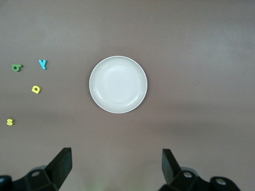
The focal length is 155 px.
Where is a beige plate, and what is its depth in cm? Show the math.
Location: (118, 84)
Edge pixels: (89, 81), (146, 87)
Apparent size = √((146 − 89)² + (87 − 81)²) = 57 px
Real size ≈ 19.8 cm
Distance = focal length × real size / apparent size = 155 × 19.8 / 57 = 53.8 cm
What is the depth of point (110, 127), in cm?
58.4
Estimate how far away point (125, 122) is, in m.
0.580
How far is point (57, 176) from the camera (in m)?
0.120
